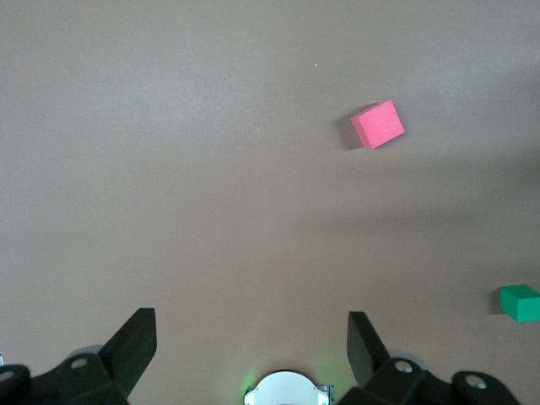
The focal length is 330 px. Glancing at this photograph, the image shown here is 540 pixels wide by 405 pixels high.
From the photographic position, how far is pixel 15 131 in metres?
0.613

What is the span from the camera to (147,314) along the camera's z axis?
149 millimetres

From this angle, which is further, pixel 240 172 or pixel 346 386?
pixel 346 386

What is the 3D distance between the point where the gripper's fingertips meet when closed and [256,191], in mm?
472

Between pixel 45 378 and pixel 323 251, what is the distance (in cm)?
57.5

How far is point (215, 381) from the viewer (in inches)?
28.78

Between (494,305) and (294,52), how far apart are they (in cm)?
64.0

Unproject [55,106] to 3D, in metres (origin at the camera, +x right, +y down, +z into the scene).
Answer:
(-0.403, -0.184, 0.601)

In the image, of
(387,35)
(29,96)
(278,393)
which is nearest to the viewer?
(387,35)

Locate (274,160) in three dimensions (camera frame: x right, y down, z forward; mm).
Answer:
(4, -85, 613)

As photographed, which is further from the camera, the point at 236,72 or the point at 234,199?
the point at 234,199

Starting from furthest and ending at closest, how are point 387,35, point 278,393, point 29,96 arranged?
point 278,393
point 29,96
point 387,35

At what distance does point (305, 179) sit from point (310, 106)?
132mm

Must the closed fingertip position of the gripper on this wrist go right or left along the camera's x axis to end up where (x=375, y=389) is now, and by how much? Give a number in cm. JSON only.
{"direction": "right", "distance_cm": 3.9}

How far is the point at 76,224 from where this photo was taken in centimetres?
65.4

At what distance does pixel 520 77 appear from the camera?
1.857ft

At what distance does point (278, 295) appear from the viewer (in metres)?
0.677

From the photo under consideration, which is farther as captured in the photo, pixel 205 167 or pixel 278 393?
pixel 278 393

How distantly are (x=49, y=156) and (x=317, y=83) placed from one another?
525mm

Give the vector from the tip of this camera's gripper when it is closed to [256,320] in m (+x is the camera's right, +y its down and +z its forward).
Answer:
(-0.023, 0.179, 0.528)

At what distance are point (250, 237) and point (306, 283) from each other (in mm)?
151

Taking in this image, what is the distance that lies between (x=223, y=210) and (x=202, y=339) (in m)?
0.294

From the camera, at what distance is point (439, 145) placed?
23.52 inches

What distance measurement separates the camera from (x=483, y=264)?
2.130 ft

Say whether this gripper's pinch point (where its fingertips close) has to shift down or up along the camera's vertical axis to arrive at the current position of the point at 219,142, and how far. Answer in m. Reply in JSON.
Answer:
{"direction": "up", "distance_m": 0.181}

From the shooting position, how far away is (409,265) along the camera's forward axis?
0.654m

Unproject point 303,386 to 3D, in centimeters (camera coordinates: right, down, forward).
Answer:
(6.7, 39.3, 70.7)
